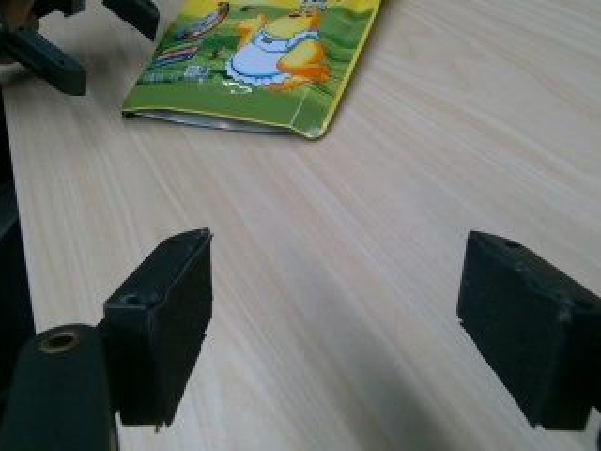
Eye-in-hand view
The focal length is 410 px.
nearer item, the pouch at (261, 57) vs the spot at pixel (320, 202): The spot at pixel (320, 202).
the spot at pixel (91, 230) z-depth: 8 inches.
camera range to the spot at pixel (292, 170): 8 inches.
